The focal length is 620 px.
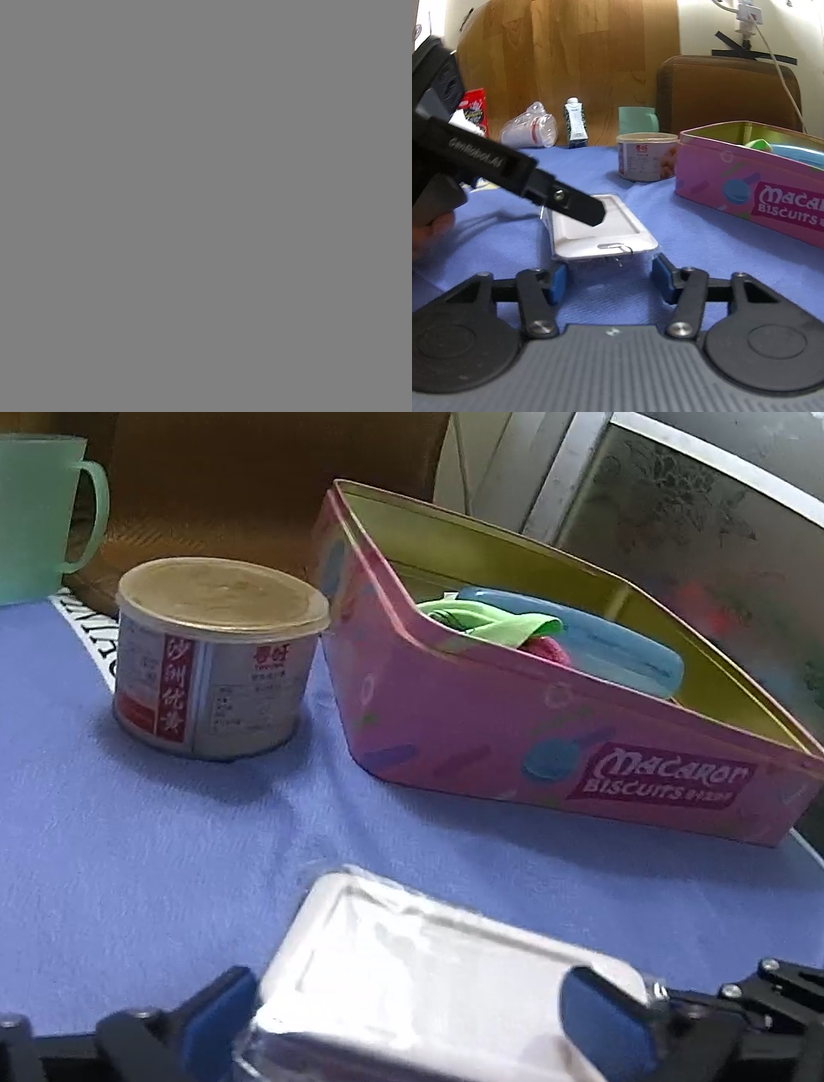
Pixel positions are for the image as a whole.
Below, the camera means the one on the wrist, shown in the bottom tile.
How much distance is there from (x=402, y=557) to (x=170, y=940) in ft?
1.402

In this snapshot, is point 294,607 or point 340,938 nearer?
point 340,938

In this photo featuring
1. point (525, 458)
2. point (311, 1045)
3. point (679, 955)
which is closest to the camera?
point (311, 1045)

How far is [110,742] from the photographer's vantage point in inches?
8.73

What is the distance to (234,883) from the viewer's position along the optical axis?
18.4 centimetres

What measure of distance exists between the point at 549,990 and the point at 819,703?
520mm

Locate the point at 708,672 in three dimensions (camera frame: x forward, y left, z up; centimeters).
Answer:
(47.0, -24.2, 6.7)

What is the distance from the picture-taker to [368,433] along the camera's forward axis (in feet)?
1.685

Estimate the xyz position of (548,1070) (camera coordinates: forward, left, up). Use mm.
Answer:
(127, -32, -73)

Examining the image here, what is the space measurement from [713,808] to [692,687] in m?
0.203

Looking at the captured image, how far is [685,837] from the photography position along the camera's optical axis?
31.8 centimetres

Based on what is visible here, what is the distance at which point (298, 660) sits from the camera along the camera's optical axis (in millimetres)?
233

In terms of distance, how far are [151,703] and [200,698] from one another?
0.067 feet

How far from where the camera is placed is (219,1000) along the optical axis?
0.109 meters

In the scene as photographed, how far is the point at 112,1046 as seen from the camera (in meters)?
0.076

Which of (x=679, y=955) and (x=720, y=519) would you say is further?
(x=720, y=519)

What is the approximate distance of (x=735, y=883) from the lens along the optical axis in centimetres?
30.1
